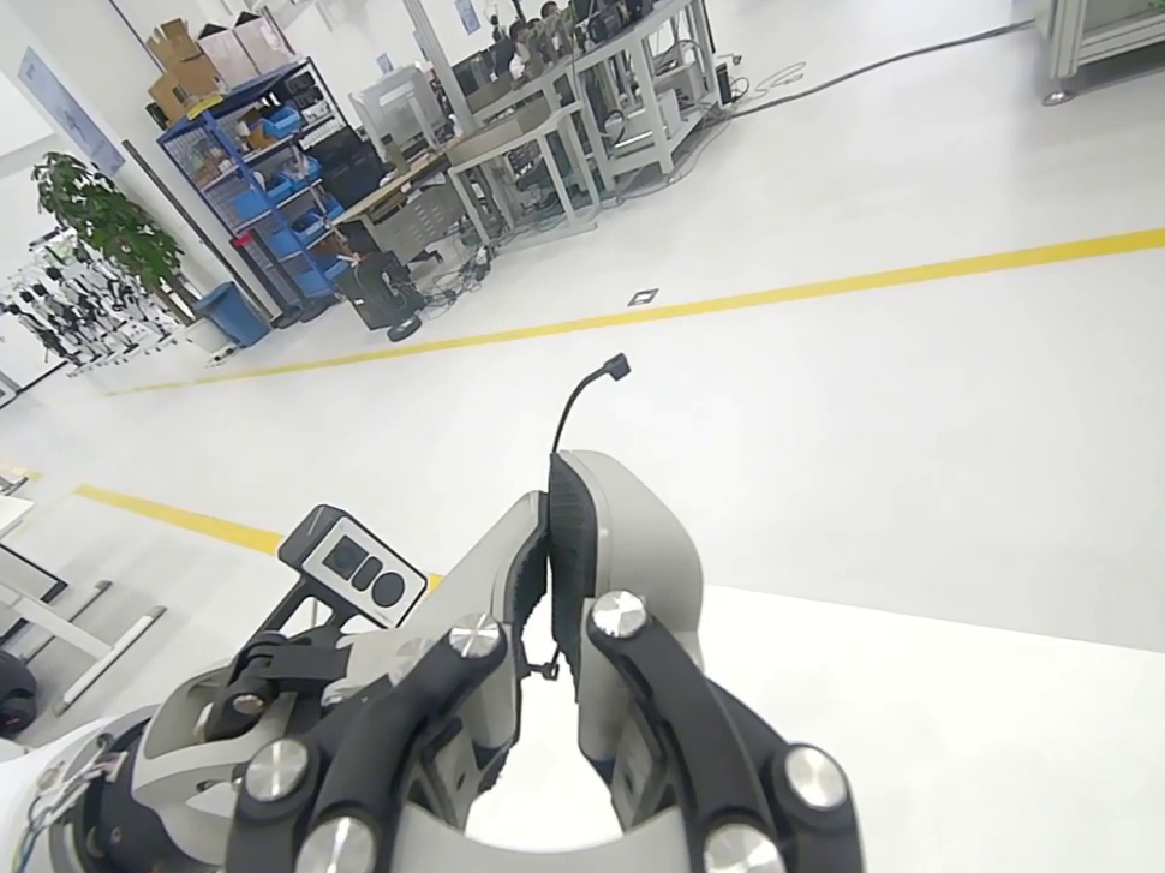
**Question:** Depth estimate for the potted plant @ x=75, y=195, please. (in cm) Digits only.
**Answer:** 418.4

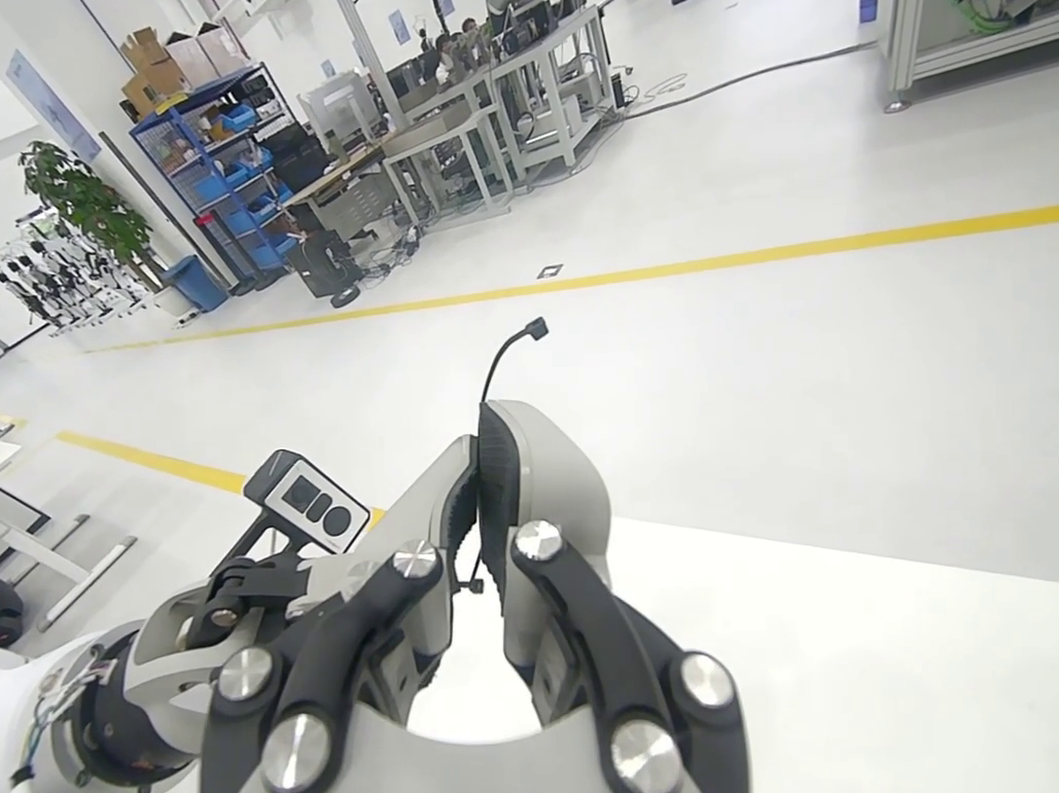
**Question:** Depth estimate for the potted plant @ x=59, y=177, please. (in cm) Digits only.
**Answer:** 411.6

